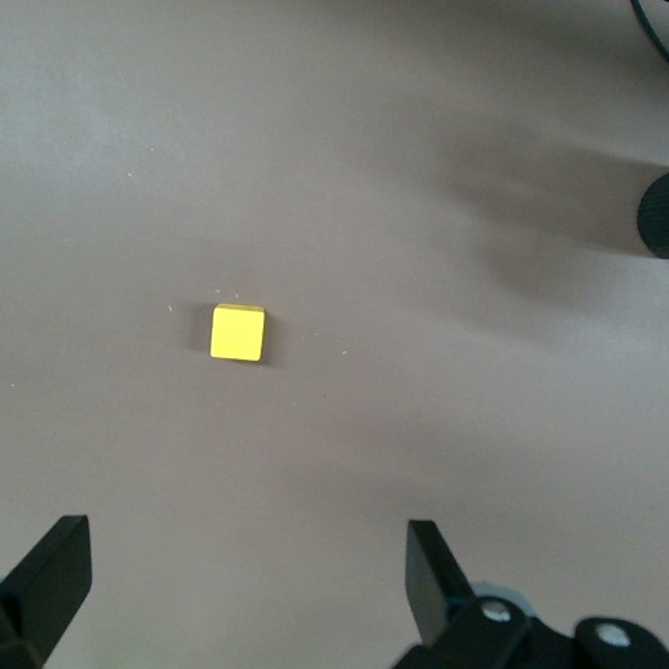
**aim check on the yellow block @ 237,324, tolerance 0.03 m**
no

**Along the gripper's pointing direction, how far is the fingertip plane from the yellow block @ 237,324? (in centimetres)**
38.1

